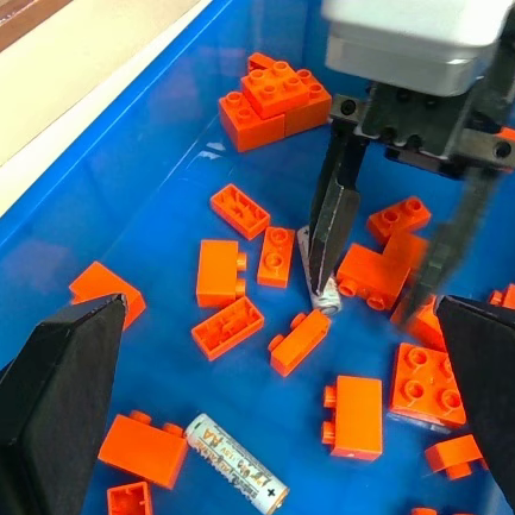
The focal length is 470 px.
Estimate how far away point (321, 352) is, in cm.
20.8
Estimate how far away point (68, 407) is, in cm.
7.1
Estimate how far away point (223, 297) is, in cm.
21.3
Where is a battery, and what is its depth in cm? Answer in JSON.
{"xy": [209, 439], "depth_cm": 18.0}
